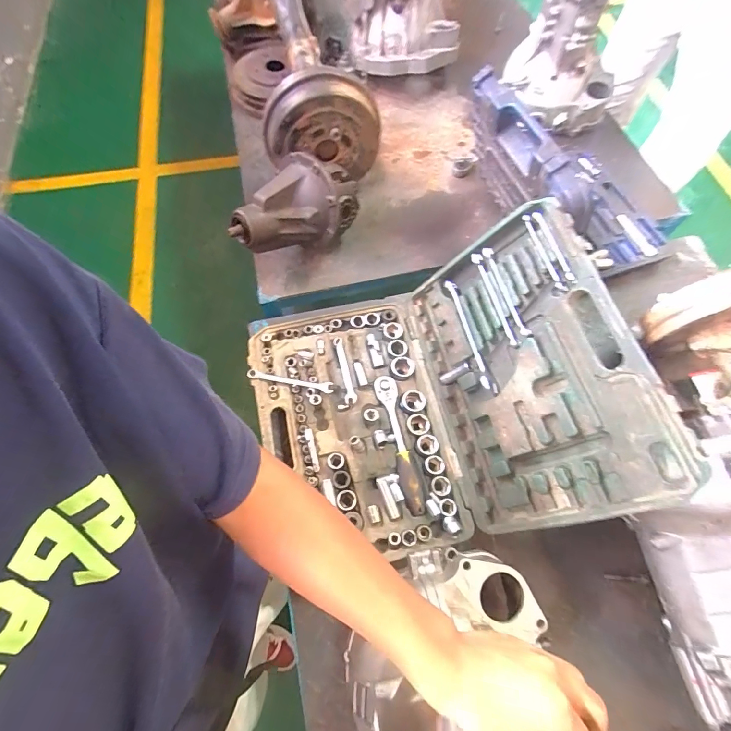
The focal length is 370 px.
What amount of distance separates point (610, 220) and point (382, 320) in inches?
24.98

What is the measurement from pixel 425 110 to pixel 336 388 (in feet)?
3.061

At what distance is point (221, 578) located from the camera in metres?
0.370

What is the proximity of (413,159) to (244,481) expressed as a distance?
3.303 ft

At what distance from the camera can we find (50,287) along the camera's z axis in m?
0.208

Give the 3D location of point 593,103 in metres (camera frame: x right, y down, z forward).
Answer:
(0.603, -0.691, 0.983)

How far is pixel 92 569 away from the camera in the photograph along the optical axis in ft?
0.761

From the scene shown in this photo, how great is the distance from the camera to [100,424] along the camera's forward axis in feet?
0.717

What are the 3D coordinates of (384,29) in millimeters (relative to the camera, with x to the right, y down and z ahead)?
(56, -999, 1109)

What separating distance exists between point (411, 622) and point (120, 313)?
0.305 meters

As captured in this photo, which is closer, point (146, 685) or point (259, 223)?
point (146, 685)

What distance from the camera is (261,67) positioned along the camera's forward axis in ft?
3.608

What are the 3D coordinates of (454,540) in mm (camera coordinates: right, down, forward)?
(146, 288, 614)

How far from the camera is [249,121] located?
1108 mm

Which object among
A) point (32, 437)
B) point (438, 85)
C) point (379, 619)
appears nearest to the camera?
point (32, 437)

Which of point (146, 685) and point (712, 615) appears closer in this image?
point (146, 685)

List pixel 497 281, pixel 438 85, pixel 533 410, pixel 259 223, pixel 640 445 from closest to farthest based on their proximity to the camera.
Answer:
pixel 640 445
pixel 533 410
pixel 497 281
pixel 259 223
pixel 438 85

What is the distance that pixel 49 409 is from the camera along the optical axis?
7.77 inches

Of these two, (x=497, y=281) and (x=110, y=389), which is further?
(x=497, y=281)

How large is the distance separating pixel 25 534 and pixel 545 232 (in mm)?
663

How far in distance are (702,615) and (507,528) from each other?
0.269m

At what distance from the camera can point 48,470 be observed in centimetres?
19.7

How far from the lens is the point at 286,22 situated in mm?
1086
